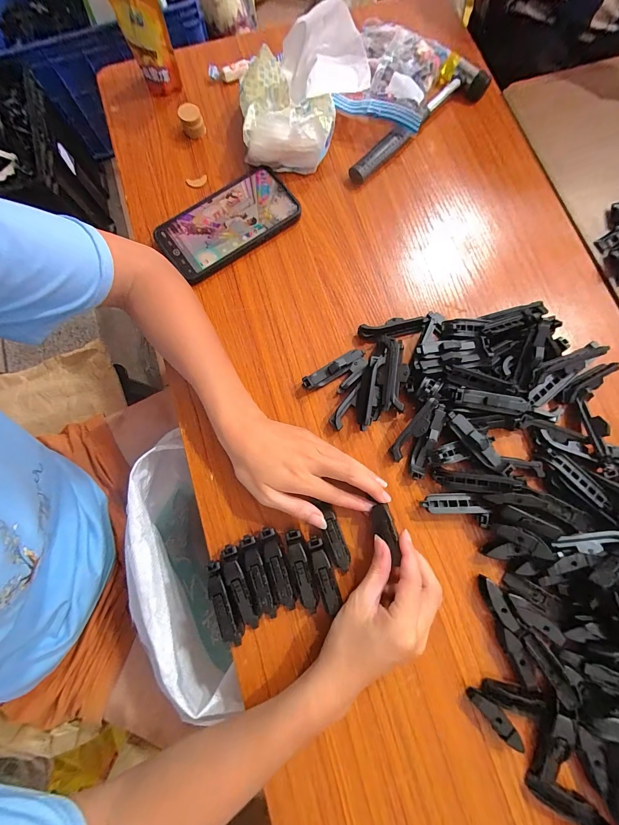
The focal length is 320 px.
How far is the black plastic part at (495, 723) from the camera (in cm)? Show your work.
Opposite edges: (471, 687), (523, 752)
Real size across the line of sight: about 7.2 cm
Apparent size = sqrt((523 - 471)^2 + (752 - 687)^2) = 83 px
Distance = focal length * real size / apparent size = 320 * 7.2 / 83 = 27.8 cm
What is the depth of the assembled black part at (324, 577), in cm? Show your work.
Opposite edges: (313, 536), (335, 616)
Real size across the line of sight: about 7.7 cm
Apparent size = sqrt((335 - 313)^2 + (616 - 536)^2) = 83 px
Distance = focal length * real size / apparent size = 320 * 7.7 / 83 = 29.7 cm
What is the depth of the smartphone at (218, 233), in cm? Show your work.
Opposite edges: (169, 260), (287, 188)
Real size across the line of sight: about 16.2 cm
Apparent size = sqrt((287 - 169)^2 + (260 - 188)^2) = 138 px
Distance = focal length * real size / apparent size = 320 * 16.2 / 138 = 37.6 cm
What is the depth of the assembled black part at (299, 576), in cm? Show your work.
Opposite edges: (290, 530), (310, 613)
Real size across the line of sight: about 7.9 cm
Apparent size = sqrt((310 - 290)^2 + (613 - 530)^2) = 85 px
Distance = focal length * real size / apparent size = 320 * 7.9 / 85 = 29.7 cm
